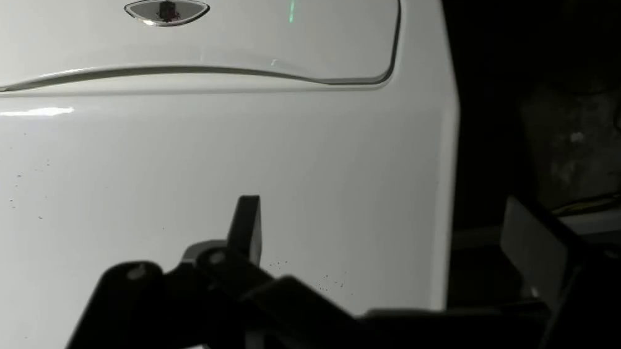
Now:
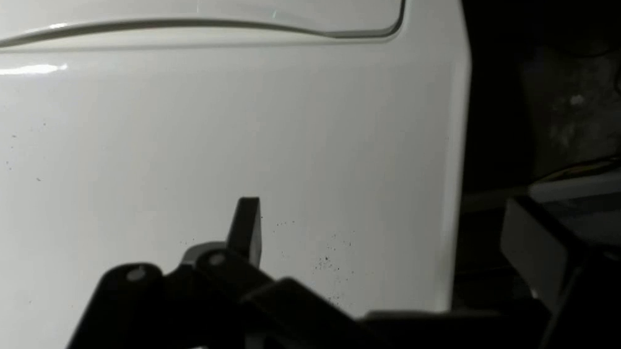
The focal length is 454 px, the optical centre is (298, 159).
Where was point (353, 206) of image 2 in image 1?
[346, 247]
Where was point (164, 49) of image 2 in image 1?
[166, 93]
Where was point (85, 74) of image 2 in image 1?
[90, 117]
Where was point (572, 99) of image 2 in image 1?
[572, 136]
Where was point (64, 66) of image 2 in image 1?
[72, 109]
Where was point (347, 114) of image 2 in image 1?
[340, 156]
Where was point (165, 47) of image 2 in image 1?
[167, 92]
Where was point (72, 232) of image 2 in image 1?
[71, 268]
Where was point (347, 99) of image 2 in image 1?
[341, 143]
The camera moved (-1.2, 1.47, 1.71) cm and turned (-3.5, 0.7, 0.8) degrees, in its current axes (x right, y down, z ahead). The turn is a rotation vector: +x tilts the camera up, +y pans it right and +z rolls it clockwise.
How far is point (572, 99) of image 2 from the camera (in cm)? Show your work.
In image 1: (572, 136)
Lens distortion: small
Without the rotation = (572, 136) rotated by (3.5, -0.7, -0.8) degrees = (565, 105)
Disparity in x = 565 - 572 = -7 px, too small to triangulate
Depth ~ 155.1 cm
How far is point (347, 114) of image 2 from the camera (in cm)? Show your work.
In image 1: (340, 156)
Lens distortion: small
Without the rotation = (340, 156) rotated by (3.5, -0.7, -0.8) degrees = (334, 128)
Disparity in y = 128 - 114 = 14 px
Pixels from centre = 128 - 159 = -31 px
Depth = (focal length * move down - pixels from centre * move ahead) / disparity = (454 * 1.47 - (-31) * 1.71) / 14 = (667.38 - (-53.01)) / 14 = 720.39 / 14 = 51.5 cm
